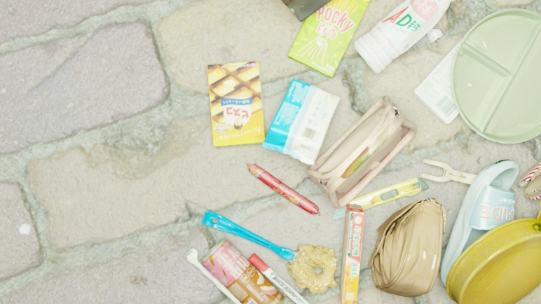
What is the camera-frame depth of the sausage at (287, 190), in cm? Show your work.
Edge pixels: (247, 165), (319, 214)
Actual size across the line of sight ≈ 14.9 cm
Size in the image = √((319 - 247)² + (214 - 165)²) = 87 px
Focal length ≈ 640 px
Distance from the camera = focal length × actual size / size in the image = 640 × 14.9 / 87 = 109.6 cm
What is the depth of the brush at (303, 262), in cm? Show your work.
Edge pixels: (201, 223), (336, 265)
Actual size across the line of sight ≈ 24.0 cm
Size in the image = √((336 - 201)² + (265 - 223)²) = 141 px
Distance from the camera = focal length × actual size / size in the image = 640 × 24.0 / 141 = 108.9 cm
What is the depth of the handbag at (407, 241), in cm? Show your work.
Edge pixels: (416, 201), (416, 296)
Actual size across the line of sight ≈ 15.3 cm
Size in the image = 296 - 201 = 95 px
Distance from the camera = focal length × actual size / size in the image = 640 × 15.3 / 95 = 103.1 cm
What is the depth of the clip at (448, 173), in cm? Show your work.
Edge pixels: (422, 173), (471, 183)
Actual size across the line of sight ≈ 8.7 cm
Size in the image = √((471 - 422)² + (183 - 173)²) = 50 px
Distance from the camera = focal length × actual size / size in the image = 640 × 8.7 / 50 = 111.4 cm
